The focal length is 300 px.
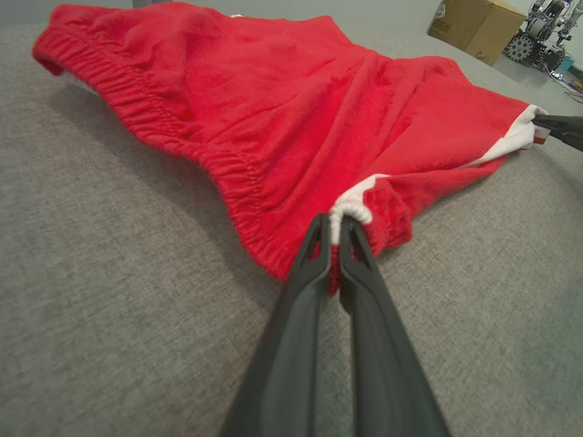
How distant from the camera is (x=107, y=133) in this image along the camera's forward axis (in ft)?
0.421

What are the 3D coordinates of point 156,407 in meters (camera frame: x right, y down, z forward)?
(-0.033, 0.047, 0.077)

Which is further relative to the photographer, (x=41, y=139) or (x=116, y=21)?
(x=116, y=21)

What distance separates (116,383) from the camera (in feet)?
0.255

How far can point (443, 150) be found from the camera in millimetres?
166

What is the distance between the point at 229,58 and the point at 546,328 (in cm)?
21.2

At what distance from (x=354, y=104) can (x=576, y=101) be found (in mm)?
2748

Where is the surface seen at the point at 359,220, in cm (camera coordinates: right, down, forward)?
(2.5, 0.1, 10.8)

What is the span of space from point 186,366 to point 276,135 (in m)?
0.099

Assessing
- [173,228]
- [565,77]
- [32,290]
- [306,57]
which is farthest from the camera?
[565,77]

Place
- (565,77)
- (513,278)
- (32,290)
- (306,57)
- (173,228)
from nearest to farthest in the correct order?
(32,290) → (173,228) → (513,278) → (306,57) → (565,77)

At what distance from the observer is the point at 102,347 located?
0.269 ft

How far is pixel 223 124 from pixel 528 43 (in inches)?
114.04

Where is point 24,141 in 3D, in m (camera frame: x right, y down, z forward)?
(-0.099, -0.029, 0.116)

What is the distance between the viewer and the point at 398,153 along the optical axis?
16.2 centimetres

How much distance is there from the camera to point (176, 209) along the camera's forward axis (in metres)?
0.113

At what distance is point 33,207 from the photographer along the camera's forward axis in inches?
3.96

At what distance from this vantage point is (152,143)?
122mm

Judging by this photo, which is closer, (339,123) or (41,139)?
(41,139)

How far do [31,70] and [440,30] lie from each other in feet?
3.940

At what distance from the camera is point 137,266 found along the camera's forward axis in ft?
0.318

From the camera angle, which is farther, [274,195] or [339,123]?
[339,123]

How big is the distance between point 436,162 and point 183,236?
137 mm
